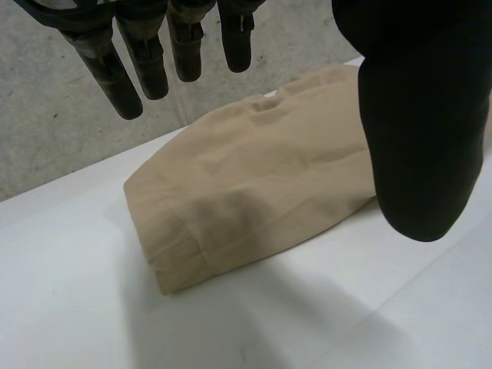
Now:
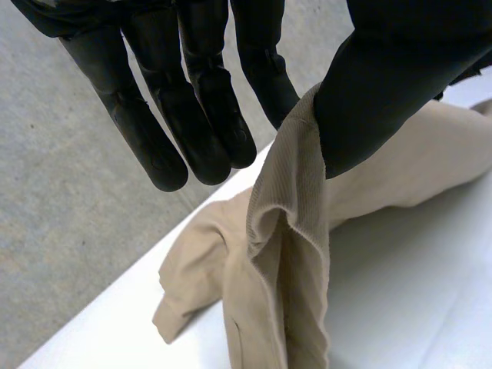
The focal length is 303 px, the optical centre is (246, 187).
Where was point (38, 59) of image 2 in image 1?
out of view
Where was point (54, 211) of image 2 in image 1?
[30, 67]
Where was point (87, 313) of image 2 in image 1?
[38, 190]
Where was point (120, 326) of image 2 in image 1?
[65, 205]
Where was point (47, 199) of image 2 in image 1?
[25, 49]
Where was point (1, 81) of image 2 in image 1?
out of view
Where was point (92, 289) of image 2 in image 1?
[52, 170]
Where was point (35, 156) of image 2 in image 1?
out of view
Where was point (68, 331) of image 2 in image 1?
[12, 202]
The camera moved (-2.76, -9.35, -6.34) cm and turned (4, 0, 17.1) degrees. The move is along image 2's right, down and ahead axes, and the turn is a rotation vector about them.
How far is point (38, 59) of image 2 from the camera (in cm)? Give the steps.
Same point in image 1: out of view, so can't triangulate
Depth by eye ≈ 50.3 cm
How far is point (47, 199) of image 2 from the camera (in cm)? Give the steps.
Same point in image 1: (25, 49)
Lens distortion: small
Without the rotation = (25, 49) rotated by (-4, 0, -17.1) degrees = (3, 142)
Disparity in y = 142 - 199 = -57 px
Pixels from centre = 142 - 187 = -45 px
Depth = (focal length × move down - pixels from centre × move ahead) / disparity = (303 × (-9.35) - (-45) × (-6.34)) / (-57) = (-2833.05 - 285.3) / (-57) = -3118.35 / (-57) = 54.7 cm
